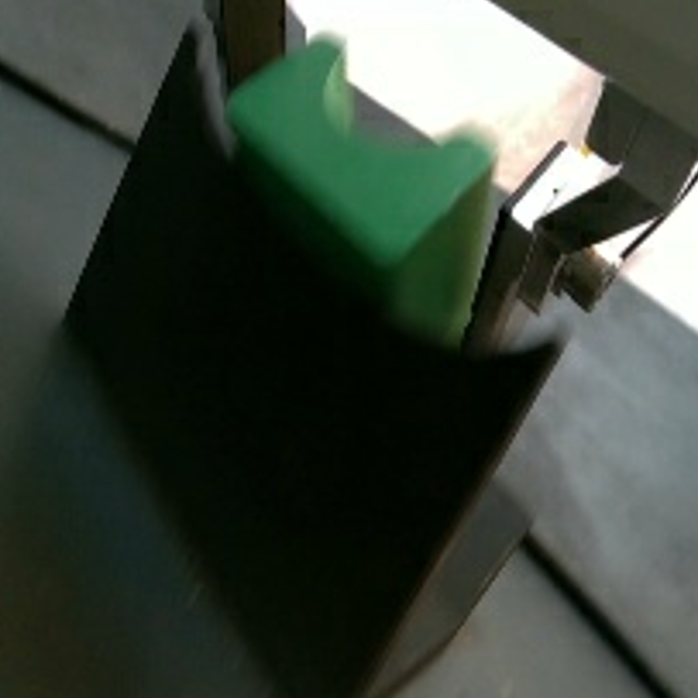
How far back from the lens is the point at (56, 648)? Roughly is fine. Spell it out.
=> eight centimetres
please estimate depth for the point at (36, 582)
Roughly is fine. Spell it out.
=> nine centimetres
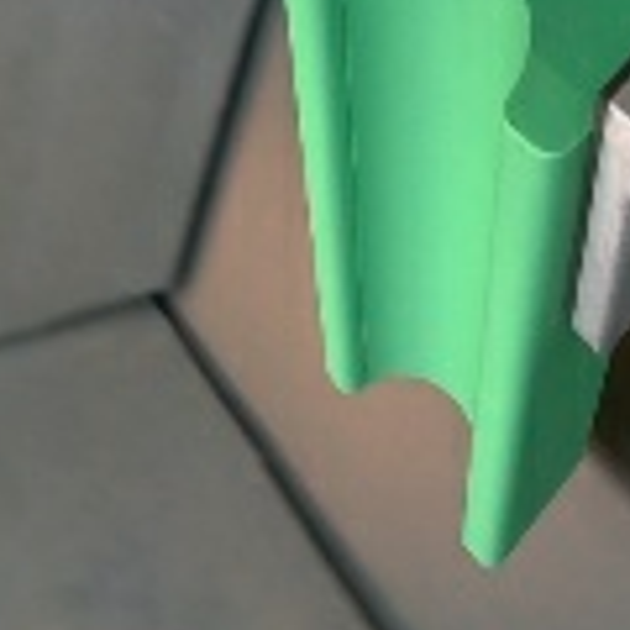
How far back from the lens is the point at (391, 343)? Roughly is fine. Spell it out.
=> eighteen centimetres
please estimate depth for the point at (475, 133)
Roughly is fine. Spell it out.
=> fourteen centimetres
